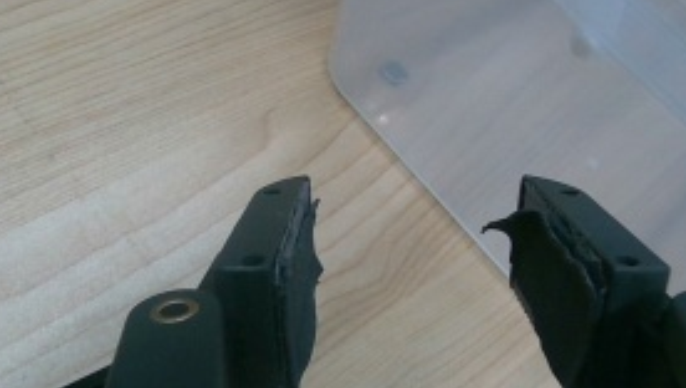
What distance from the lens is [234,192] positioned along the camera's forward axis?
0.605ft

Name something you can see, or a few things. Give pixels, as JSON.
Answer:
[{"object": "clear bin", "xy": [543, 68]}]

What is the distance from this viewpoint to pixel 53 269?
0.159 m

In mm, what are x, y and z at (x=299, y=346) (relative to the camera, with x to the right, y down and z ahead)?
(-7, 25, 87)

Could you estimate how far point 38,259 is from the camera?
160 millimetres

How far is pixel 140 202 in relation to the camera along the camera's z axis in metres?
0.176

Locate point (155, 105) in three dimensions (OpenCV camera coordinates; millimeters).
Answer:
(-66, -31, 196)

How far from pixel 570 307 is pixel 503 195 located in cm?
9.3

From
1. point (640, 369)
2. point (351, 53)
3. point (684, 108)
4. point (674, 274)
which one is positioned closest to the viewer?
point (640, 369)

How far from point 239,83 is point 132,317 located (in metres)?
0.147

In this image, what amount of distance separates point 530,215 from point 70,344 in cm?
12.6

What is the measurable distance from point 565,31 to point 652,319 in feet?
0.256

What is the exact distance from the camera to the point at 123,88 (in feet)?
0.645

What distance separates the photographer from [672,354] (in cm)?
6.7

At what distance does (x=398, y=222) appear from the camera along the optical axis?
192mm

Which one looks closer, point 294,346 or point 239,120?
point 294,346

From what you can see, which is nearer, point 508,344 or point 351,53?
point 508,344

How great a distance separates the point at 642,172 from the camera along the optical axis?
0.422ft
